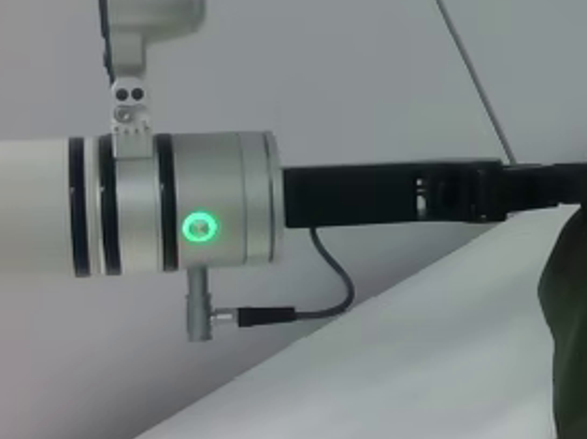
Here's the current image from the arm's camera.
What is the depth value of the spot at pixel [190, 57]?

31.0 inches

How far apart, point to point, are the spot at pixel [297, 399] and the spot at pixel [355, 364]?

1.5 inches

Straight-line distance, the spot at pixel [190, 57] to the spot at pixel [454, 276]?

8.2 inches

